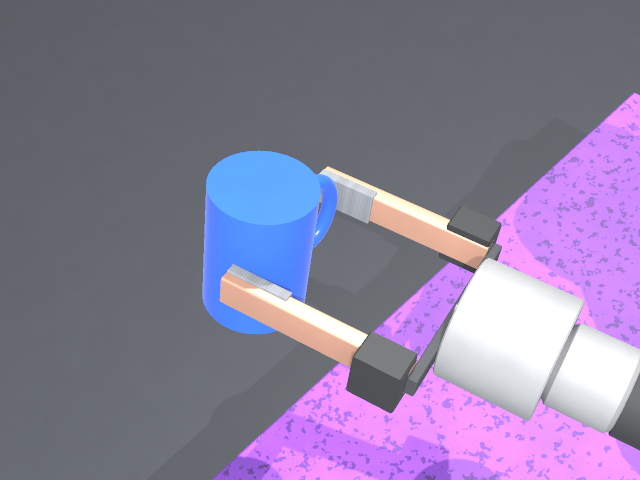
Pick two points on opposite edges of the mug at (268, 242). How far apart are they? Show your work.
Actual size ≈ 6.6 cm
Edge pixels: (204, 240), (316, 245)
Size in the image = √((316 - 204)² + (245 - 240)²) = 112 px
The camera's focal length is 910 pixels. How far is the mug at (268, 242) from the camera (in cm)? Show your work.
Distance = focal length × actual size / size in the image = 910 × 6.6 / 112 = 53.6 cm
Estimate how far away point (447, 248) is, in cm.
57.2
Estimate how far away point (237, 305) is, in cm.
51.9
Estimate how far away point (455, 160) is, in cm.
168.5
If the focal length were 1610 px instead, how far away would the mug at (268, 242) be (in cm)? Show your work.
Distance = focal length × actual size / size in the image = 1610 × 6.6 / 112 = 94.9 cm
